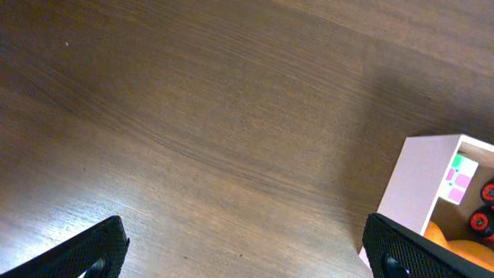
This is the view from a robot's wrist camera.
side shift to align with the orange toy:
right 11.0 inches
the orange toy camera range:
12.2 inches
